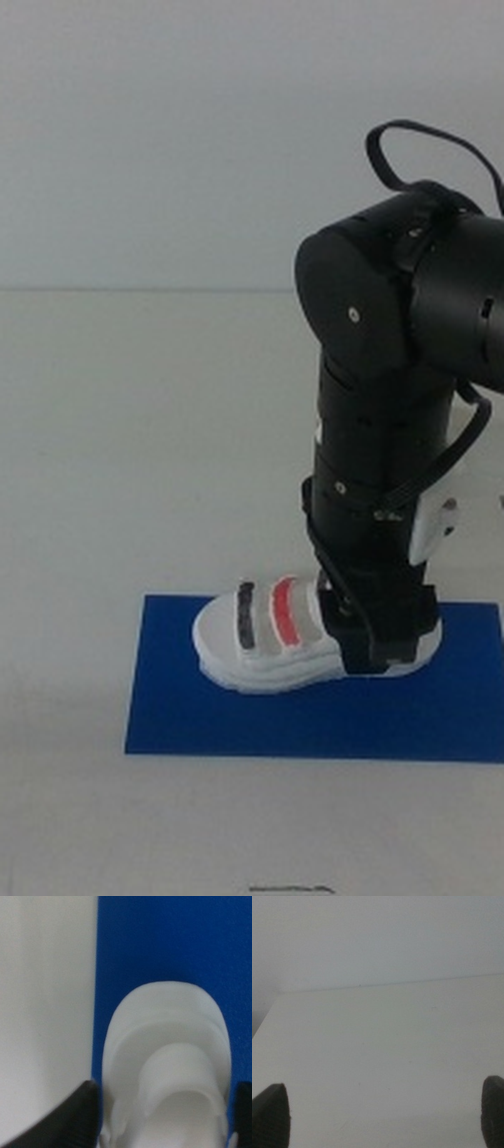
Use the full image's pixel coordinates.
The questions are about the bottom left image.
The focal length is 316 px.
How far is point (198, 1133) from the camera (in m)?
0.11
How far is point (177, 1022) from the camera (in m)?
0.12
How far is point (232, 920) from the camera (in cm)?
11.1
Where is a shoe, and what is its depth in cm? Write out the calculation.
Pixel: (165, 1042)
Opposite edges: (103, 1063), (230, 1068)
Span in pixels = sqrt((230 - 103)**2 + (1068 - 1063)**2) = 127 px
Actual span ~ 5.0 cm
Distance from the camera = focal length * actual span / span in pixels = 316 * 5.0 / 127 = 12.4 cm
